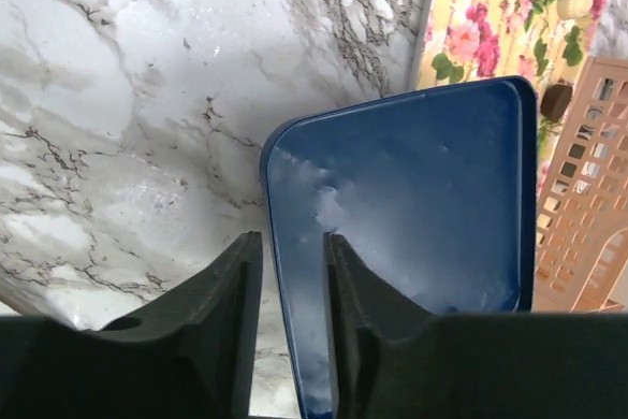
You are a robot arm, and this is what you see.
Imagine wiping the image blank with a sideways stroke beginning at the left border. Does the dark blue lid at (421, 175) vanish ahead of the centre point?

No.

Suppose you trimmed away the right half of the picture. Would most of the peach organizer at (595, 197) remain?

No.

